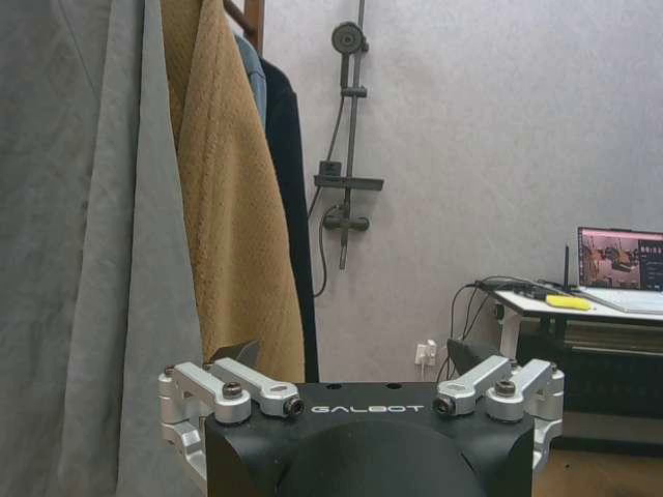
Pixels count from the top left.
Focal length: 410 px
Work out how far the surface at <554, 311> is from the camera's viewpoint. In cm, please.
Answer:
125.3 cm
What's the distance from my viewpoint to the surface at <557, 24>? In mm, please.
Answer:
1649 mm
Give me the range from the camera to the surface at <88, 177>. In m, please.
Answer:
0.277 m
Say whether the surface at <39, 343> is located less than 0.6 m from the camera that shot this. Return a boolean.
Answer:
true
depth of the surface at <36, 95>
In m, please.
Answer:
0.276 m
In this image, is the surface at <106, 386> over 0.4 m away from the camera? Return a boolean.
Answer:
false
